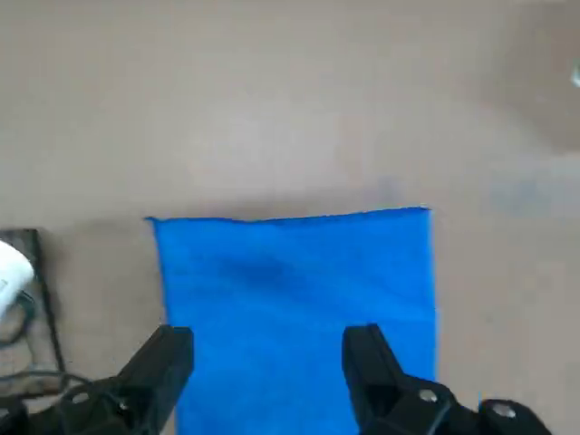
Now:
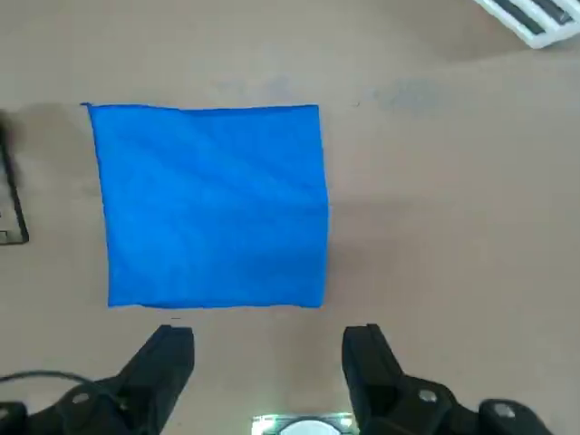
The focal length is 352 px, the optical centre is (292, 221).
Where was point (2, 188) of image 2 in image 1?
[37, 324]
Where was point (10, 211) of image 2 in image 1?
[46, 353]
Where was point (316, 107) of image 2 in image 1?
[427, 209]
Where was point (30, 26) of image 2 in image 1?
[85, 132]
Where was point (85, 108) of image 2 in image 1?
[149, 223]
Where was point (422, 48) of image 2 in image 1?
[536, 141]
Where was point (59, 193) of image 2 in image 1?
[111, 326]
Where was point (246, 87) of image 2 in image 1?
[344, 191]
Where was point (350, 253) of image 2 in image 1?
[460, 369]
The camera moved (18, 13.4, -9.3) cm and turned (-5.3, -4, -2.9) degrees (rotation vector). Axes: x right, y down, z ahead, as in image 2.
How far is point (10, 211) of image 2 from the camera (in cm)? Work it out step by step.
Same point in image 1: (46, 353)
Lens distortion: small
With the camera's turn undone = (46, 353) rotated by (5.3, 4, 2.9) degrees = (82, 301)
Shift in y = 301 - 211 = 90 px
Pixels from centre = 301 - 221 = 80 px
Depth = (focal length × move down - pixels from centre × move ahead) / shift = (352 × 13.4 - 80 × (-9.3)) / 90 = (4716.8 - (-744)) / 90 = 5460.8 / 90 = 60.7 cm
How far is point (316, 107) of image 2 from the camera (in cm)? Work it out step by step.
Same point in image 1: (427, 209)
Lens distortion: small
With the camera's turn undone = (427, 209) rotated by (5.3, 4, 2.9) degrees = (458, 183)
Shift in x = 458 - 316 = 142 px
Pixels from centre = 458 - 292 = 166 px
Depth = (focal length × move right - pixels from centre × move ahead) / shift = (352 × 18 - 166 × (-9.3)) / 142 = (6336 - (-1543.8)) / 142 = 7879.8 / 142 = 55.5 cm
